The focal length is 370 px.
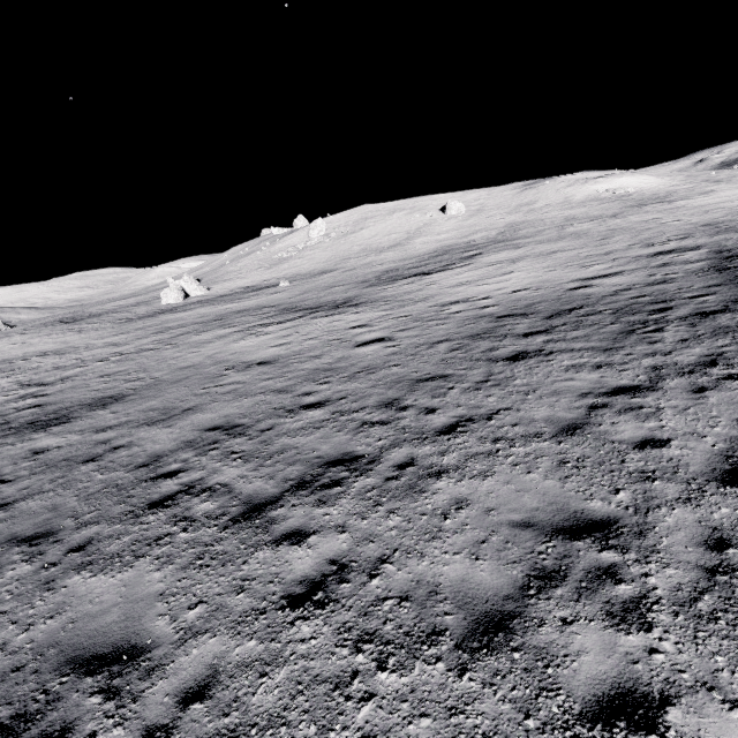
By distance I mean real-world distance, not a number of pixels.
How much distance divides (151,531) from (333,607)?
12.8 feet

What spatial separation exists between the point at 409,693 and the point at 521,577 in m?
1.72

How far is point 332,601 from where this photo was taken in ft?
14.5

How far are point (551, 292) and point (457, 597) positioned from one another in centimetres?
1580

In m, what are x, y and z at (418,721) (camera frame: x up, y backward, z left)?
(-3.03, -3.18, -0.42)

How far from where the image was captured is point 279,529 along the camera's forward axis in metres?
5.75

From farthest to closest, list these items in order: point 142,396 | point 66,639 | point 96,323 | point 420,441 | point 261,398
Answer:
point 96,323 → point 142,396 → point 261,398 → point 420,441 → point 66,639

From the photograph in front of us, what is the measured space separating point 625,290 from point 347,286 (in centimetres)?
2081

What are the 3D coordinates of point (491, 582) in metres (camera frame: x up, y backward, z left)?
(-2.45, -4.23, -1.41)

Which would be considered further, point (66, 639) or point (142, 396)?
point (142, 396)

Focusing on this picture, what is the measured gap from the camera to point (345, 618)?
13.7 ft

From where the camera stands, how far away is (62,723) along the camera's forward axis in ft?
12.2

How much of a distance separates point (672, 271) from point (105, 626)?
70.2ft

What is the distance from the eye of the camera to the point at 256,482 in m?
7.11

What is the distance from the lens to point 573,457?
5.98 metres

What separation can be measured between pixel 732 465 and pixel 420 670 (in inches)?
201

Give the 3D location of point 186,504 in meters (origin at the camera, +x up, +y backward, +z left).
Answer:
(-2.53, -6.89, 3.41)

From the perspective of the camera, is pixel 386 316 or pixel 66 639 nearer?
pixel 66 639

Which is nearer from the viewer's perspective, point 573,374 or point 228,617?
point 228,617

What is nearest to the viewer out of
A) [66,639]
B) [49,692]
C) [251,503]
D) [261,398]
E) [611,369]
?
[49,692]

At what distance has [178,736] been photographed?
3424mm

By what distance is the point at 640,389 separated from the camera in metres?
7.53

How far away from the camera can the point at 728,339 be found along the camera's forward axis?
884cm
